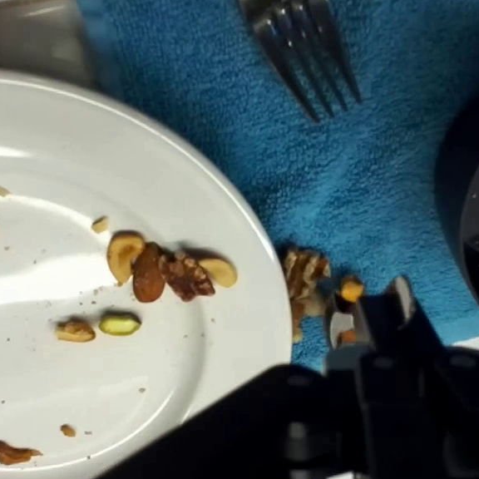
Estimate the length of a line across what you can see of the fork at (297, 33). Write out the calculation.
Physical span ≈ 2.7 cm
Endpoints: (261, 46), (334, 21)
Apparent span = √((334 - 261)² + (46 - 21)²) = 77 px
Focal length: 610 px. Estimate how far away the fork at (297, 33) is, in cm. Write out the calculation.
Distance = focal length · physical span / apparent span = 610 · 2.7 / 77 = 21.4 cm
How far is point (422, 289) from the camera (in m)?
0.277
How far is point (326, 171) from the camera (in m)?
0.238
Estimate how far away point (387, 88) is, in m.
0.233
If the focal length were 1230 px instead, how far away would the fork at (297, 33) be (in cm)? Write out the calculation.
Distance = focal length · physical span / apparent span = 1230 · 2.7 / 77 = 43.1 cm
